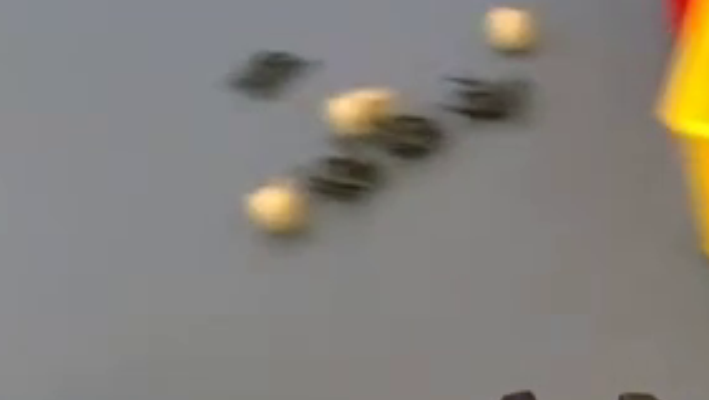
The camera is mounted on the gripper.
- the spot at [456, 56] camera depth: 33 centimeters.
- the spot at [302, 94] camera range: 34 centimeters.
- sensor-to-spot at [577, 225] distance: 25 centimeters.
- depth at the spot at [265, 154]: 31 centimeters.
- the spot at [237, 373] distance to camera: 24 centimeters.
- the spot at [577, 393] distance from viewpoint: 20 centimeters.
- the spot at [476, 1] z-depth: 36 centimeters.
